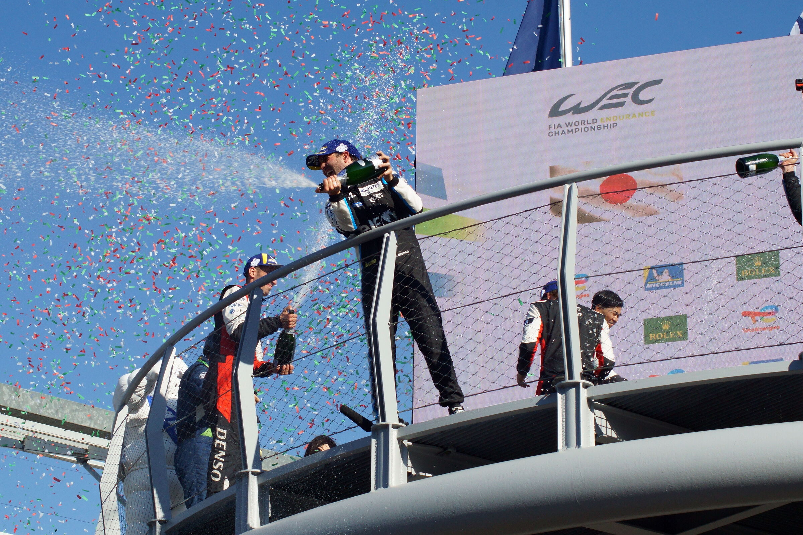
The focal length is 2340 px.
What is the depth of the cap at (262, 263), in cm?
1410.3
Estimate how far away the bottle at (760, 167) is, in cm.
1330.0
